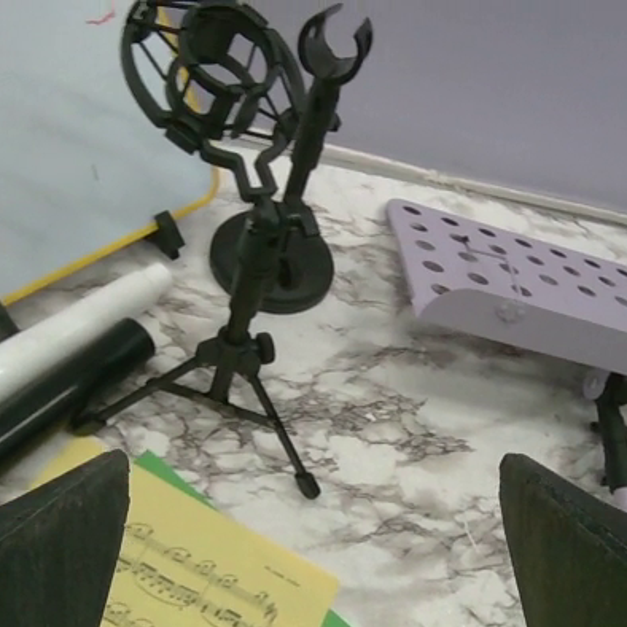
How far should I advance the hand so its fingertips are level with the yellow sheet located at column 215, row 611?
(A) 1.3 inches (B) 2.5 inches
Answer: B
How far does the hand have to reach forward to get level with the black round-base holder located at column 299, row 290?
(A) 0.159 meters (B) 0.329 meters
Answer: B
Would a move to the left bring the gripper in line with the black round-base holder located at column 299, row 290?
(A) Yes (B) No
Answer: A
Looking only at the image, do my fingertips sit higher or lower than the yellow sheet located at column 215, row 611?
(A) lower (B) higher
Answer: B
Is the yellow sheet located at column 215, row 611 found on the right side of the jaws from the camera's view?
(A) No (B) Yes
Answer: A
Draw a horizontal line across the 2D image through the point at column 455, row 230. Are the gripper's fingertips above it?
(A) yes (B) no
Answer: B
